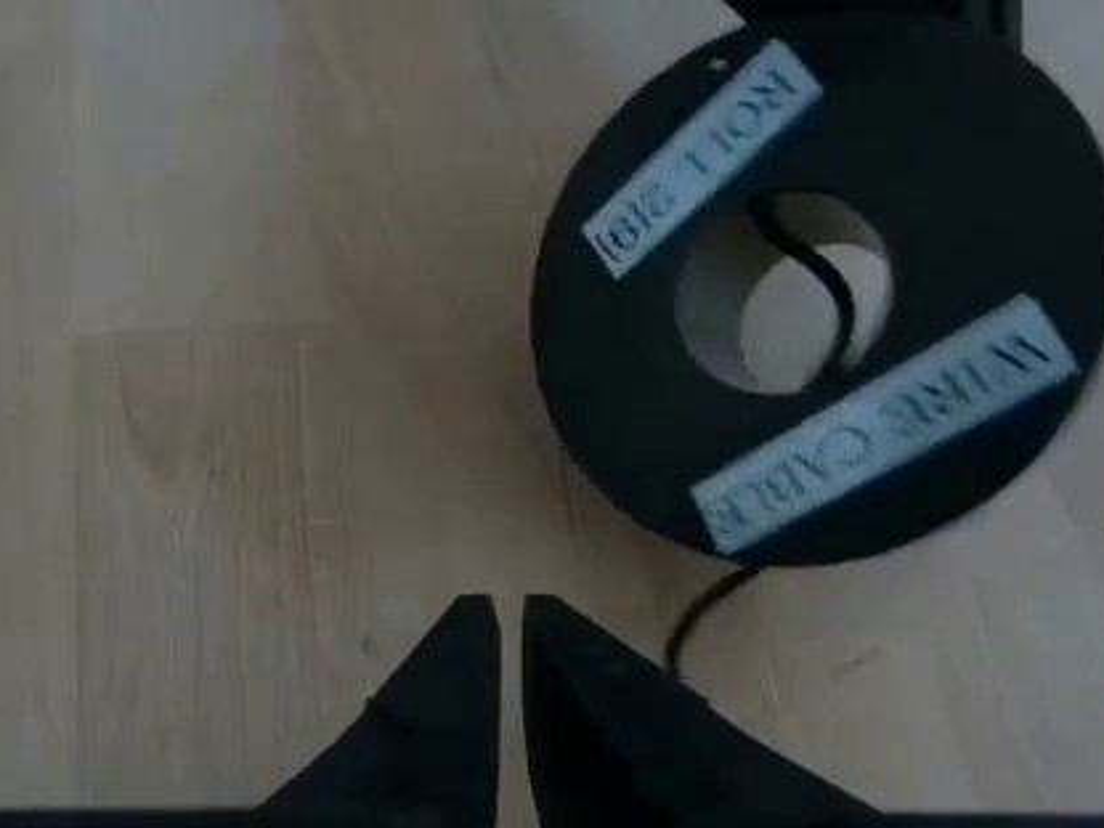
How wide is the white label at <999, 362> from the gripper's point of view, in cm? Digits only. 1.0
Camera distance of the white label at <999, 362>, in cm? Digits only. 10.2
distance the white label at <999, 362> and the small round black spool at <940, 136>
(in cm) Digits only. 2.9
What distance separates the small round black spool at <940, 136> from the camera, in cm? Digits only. 10.5
